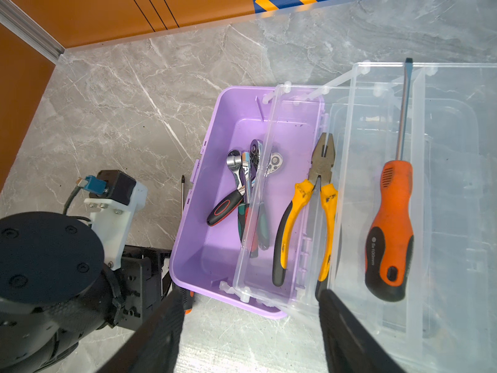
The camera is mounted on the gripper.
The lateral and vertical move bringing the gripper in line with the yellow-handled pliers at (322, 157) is 8.3 centimetres right and 0.4 centimetres up.
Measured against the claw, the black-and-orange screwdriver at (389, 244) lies right.
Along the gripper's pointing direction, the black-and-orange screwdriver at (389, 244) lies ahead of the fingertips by 5.7 centimetres.
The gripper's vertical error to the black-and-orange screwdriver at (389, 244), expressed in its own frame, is 2.3 centimetres down.
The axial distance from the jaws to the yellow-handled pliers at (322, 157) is 15.7 centimetres.
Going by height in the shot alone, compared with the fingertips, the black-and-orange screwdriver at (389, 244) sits higher.
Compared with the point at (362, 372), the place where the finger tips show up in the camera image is higher.
